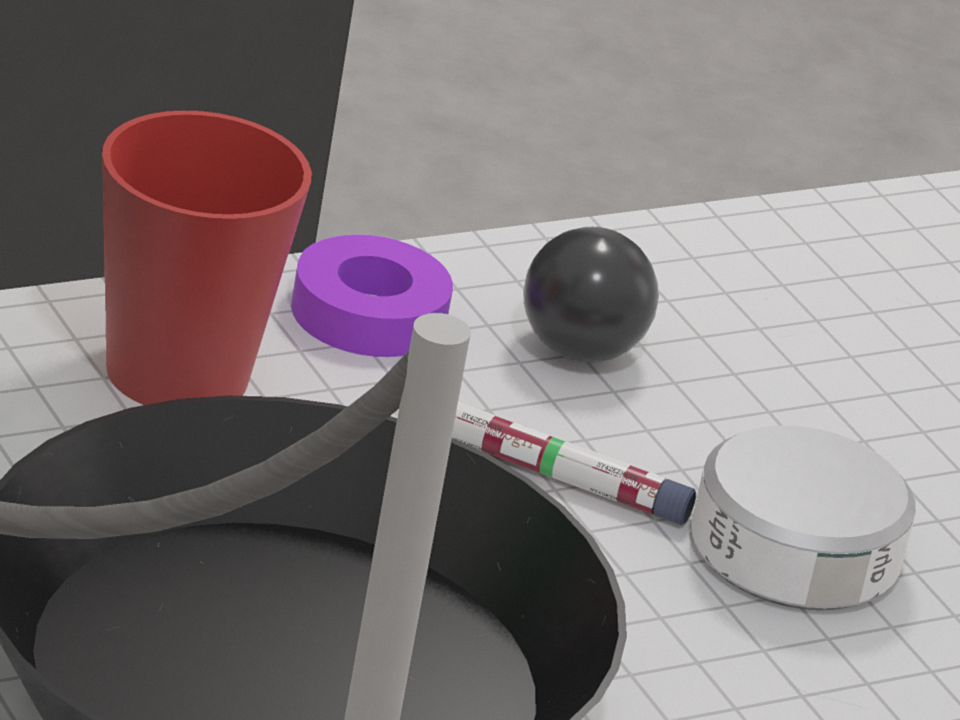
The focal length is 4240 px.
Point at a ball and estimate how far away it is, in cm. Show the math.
Position in the image: (590, 294)
Opposite edges: (543, 246), (638, 342)
Size in pixels = √((638 - 543)² + (342 - 246)²) = 135 px
Actual size ≈ 5.6 cm
Distance = focal length × actual size / size in pixels = 4240 × 5.6 / 135 = 175.9 cm
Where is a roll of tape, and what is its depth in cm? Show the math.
Position in the image: (360, 273)
Opposite edges: (294, 282), (449, 308)
Size in pixels = √((449 - 294)² + (308 - 282)²) = 157 px
Actual size ≈ 6.6 cm
Distance = focal length × actual size / size in pixels = 4240 × 6.6 / 157 = 178.2 cm
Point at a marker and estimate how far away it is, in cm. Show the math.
Position in the image: (574, 464)
Opposite edges: (566, 481), (579, 446)
Size in pixels = √((579 - 566)² + (481 - 446)²) = 37 px
Actual size ≈ 1.5 cm
Distance = focal length × actual size / size in pixels = 4240 × 1.5 / 37 = 171.9 cm
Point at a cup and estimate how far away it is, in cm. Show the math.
Position in the image: (190, 262)
Opposite edges: (205, 112), (210, 396)
Size in pixels = √((210 - 205)² + (396 - 112)²) = 284 px
Actual size ≈ 11.4 cm
Distance = focal length × actual size / size in pixels = 4240 × 11.4 / 284 = 170.2 cm
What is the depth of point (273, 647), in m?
1.570
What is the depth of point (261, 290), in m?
1.676
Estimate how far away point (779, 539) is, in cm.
163.4
